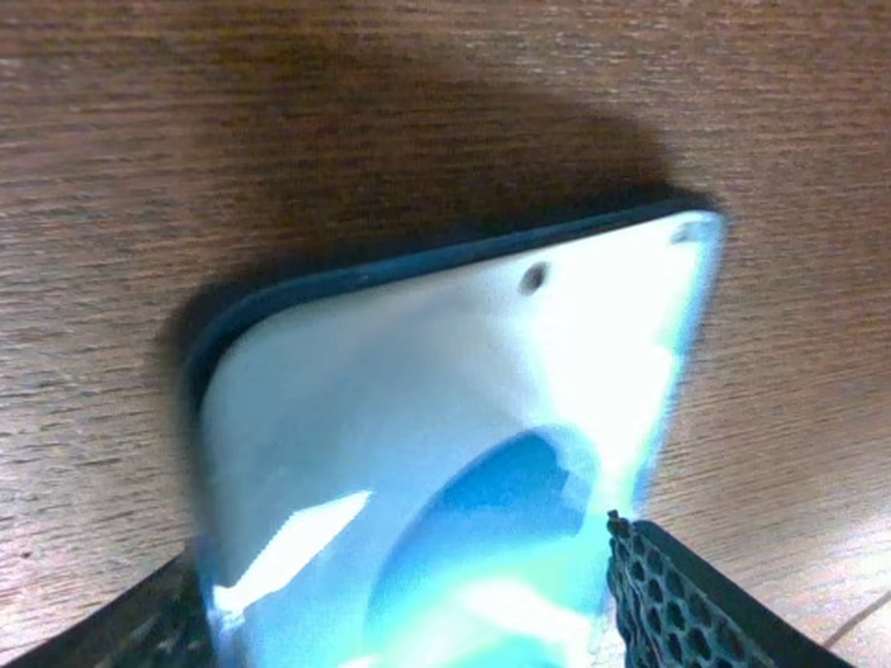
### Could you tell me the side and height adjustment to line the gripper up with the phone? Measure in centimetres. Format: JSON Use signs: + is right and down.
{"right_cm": -0.3, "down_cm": -2.9}

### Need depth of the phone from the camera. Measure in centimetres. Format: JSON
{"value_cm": 8.3}

